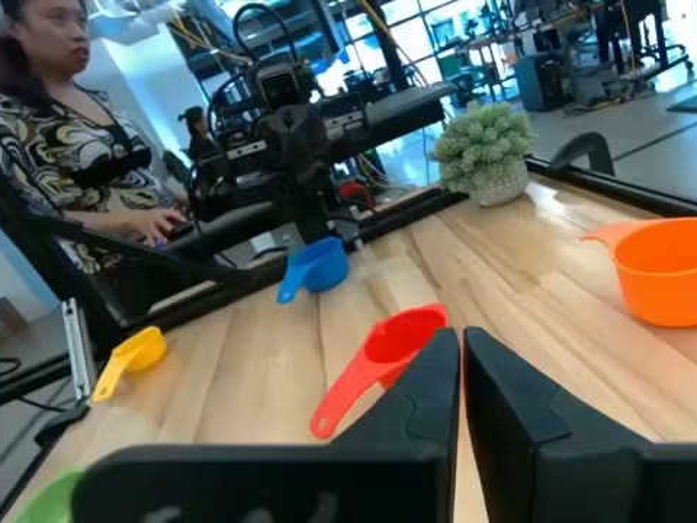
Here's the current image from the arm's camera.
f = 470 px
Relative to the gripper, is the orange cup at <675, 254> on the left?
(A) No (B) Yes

(A)

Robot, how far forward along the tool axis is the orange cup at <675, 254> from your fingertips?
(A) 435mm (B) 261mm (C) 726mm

(B)

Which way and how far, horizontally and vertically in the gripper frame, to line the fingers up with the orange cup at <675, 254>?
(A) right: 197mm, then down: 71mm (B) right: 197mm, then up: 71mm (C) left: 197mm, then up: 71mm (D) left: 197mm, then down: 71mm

(A)

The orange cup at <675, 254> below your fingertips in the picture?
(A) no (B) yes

(A)

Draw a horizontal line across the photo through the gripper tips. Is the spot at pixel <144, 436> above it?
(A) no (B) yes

(A)

